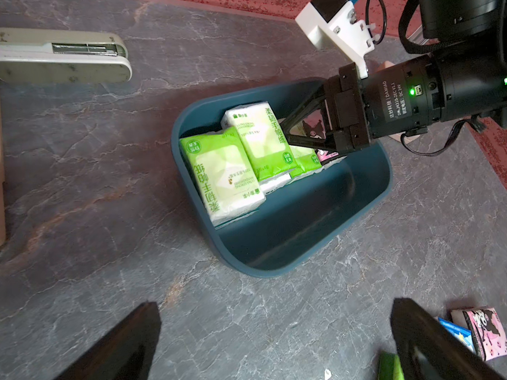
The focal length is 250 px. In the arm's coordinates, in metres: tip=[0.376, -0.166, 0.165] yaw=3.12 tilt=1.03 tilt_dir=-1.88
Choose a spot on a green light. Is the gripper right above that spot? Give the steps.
Green light: at (412, 91)
Where the gripper would land: (204, 314)
Error right in the picture ≈ 0.117 m
Error up in the picture ≈ 0.150 m
Picture right, in the arm's axes = (cos(yaw), sin(yaw)) = (cos(3.12), sin(3.12)) = (-1.000, 0.022)
Picture up, in the arm's axes = (-sin(yaw), cos(yaw)) = (-0.022, -1.000)
Move = error right * picture right + error up * picture up = 0.117 * (-1.000, 0.022) + 0.150 * (-0.022, -1.000) = (-0.120, -0.147) m
Goal = tip + move = (0.376, -0.166) + (-0.120, -0.147) = (0.256, -0.313) m
Distance to move = sqrt((-0.120)^2 + (-0.147)^2) = 0.190 m
Lined up (within 0.02 m)? 0.190 >= 0.02, so no
